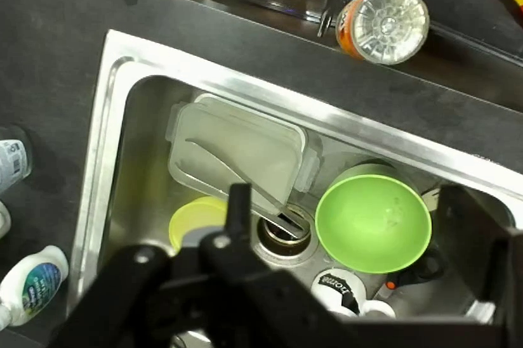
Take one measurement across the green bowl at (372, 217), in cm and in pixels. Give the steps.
Real size ≈ 14.8 cm
Opposite edges: (333, 258), (411, 187)
Size in pixels = √((411 - 333)² + (258 - 187)²) = 105 px
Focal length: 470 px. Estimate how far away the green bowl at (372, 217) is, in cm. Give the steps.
Distance = focal length × real size / size in pixels = 470 × 14.8 / 105 = 66.2 cm
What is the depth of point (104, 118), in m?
0.595
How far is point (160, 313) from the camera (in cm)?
11.2
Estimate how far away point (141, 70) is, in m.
0.553
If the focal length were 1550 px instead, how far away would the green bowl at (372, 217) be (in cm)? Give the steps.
Distance = focal length × real size / size in pixels = 1550 × 14.8 / 105 = 218.5 cm
